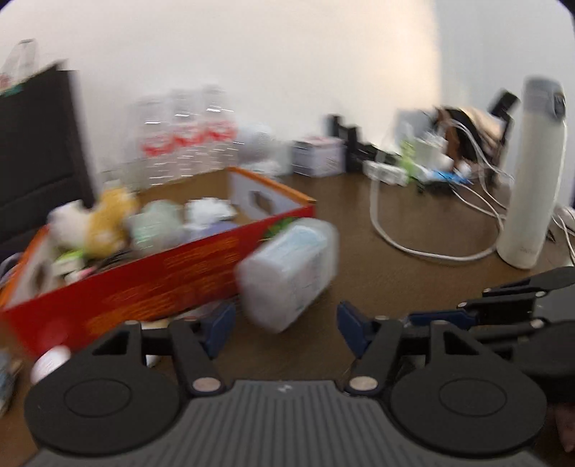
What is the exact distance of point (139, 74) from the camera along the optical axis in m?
0.39

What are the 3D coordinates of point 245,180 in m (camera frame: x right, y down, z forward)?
(-0.063, -0.092, 0.394)

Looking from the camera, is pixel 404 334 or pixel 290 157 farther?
pixel 290 157

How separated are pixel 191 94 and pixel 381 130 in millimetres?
558

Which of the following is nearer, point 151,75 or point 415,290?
point 415,290

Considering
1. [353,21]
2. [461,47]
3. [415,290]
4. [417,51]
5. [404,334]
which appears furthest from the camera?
[461,47]

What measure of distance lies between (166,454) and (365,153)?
67.5 centimetres

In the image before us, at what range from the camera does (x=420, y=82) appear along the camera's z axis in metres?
0.74

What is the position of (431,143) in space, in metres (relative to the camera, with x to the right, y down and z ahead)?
(0.329, -0.222, 0.519)

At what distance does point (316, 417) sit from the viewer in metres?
0.05

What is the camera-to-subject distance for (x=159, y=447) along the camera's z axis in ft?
0.12

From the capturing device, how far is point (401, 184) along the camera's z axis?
521mm

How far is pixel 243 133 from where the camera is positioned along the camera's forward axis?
1.664 ft

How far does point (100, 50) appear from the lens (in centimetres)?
32.6

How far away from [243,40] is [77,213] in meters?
0.48

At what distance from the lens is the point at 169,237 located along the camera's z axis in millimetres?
287

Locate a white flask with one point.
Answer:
(531, 176)

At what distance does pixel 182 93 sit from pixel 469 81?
1241mm
